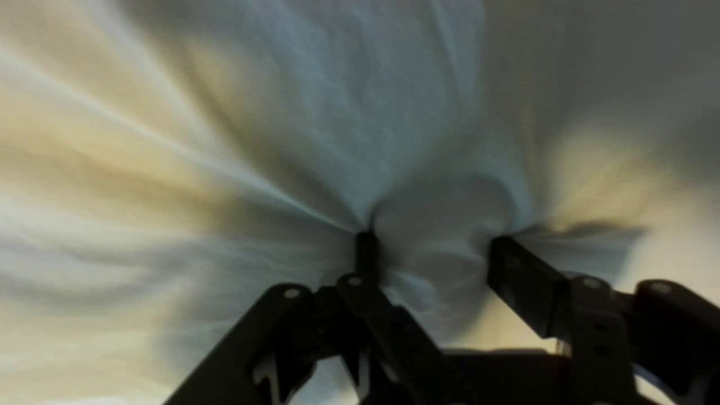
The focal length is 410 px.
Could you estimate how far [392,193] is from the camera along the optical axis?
0.480ft

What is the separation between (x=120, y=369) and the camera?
0.545 feet

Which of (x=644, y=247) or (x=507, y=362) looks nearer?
(x=507, y=362)

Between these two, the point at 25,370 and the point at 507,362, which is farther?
the point at 25,370

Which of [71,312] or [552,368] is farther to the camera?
[71,312]

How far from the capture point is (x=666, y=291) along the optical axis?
115 millimetres

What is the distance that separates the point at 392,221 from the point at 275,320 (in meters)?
0.060

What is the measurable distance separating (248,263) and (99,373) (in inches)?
3.18

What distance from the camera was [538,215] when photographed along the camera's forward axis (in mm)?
150

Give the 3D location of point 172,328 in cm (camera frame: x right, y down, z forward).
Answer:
(-7.5, 4.8, 16.1)

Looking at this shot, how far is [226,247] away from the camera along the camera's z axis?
0.487 feet

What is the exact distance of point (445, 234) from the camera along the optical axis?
0.488 ft

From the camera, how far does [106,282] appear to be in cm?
15.4

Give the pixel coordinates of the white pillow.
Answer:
[215,135]

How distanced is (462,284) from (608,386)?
80 mm

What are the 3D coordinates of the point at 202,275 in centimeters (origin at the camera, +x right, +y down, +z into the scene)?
(-6.0, 2.6, 15.3)

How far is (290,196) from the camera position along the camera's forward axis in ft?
0.472

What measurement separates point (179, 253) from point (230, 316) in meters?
0.032
